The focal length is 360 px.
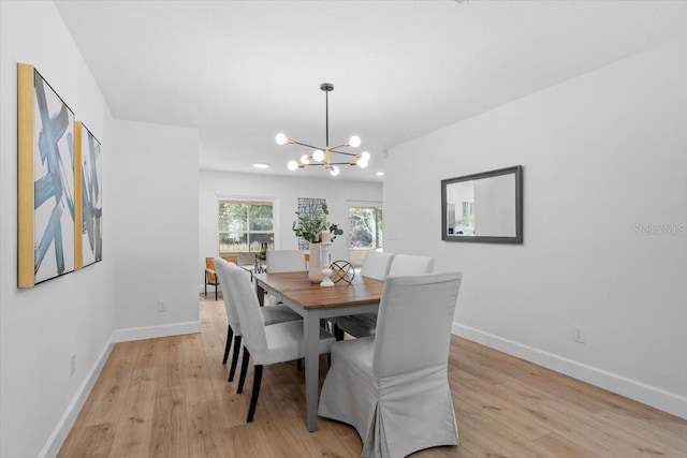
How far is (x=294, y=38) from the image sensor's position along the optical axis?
228 cm

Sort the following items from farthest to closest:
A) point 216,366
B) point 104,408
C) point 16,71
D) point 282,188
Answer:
1. point 282,188
2. point 216,366
3. point 104,408
4. point 16,71

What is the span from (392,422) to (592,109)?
8.74ft

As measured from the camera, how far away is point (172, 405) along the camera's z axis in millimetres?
2428

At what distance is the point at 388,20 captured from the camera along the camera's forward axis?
2104mm

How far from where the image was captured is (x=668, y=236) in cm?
236

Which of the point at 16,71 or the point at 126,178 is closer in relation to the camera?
the point at 16,71

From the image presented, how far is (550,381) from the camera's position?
2801 millimetres

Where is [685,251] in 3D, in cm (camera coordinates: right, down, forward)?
(216, 14, 229)

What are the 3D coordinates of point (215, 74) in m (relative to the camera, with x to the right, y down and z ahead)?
(-0.99, -1.19, 2.79)

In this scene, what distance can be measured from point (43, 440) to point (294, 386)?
1.47m

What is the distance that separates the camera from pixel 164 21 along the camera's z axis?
210 cm

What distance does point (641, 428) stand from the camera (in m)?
2.14

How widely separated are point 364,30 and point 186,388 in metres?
2.76

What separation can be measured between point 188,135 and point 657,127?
424cm

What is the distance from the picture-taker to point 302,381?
2.84m

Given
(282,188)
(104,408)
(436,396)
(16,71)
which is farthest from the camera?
(282,188)

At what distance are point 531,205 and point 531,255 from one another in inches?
17.5

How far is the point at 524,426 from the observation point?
215 cm

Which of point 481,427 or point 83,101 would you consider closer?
point 481,427

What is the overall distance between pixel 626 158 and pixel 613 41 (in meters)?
0.79

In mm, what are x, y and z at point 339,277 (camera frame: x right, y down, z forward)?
(-32, 414, 3113)

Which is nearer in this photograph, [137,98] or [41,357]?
[41,357]
